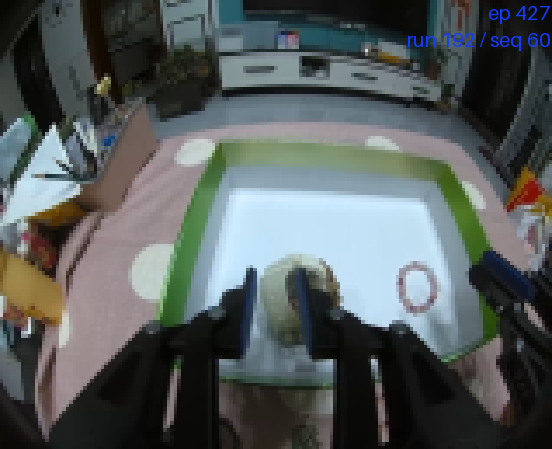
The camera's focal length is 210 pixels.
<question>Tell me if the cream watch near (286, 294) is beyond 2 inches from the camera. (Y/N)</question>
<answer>Y</answer>
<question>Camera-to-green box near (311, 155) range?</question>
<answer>The green box near (311, 155) sits about 8.4 inches away.</answer>
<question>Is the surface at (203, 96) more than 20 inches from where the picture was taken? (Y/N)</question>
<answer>Y</answer>
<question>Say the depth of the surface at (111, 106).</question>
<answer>Roughly 8.0 inches.</answer>
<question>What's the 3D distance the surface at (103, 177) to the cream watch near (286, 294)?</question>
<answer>Straight line: 10.8 inches.</answer>
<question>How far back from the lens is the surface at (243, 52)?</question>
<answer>I'd say 46.2 inches.</answer>
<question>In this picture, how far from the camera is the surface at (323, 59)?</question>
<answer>50.9 inches.</answer>
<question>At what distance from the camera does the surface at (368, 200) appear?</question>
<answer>Close to 9.7 inches.</answer>
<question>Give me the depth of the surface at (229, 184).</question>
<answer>Roughly 9.7 inches.</answer>
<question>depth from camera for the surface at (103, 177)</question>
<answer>8.4 inches, roughly.</answer>
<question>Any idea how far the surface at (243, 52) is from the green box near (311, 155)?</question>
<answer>~59.5 inches</answer>
